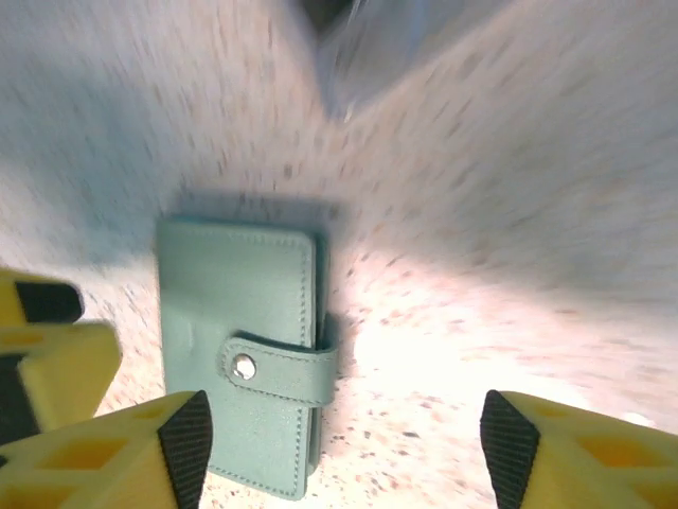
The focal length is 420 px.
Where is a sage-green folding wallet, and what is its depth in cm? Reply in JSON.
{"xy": [244, 286], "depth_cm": 16.1}
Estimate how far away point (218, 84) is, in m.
0.160
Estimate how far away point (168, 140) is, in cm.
17.4
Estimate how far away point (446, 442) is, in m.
0.153
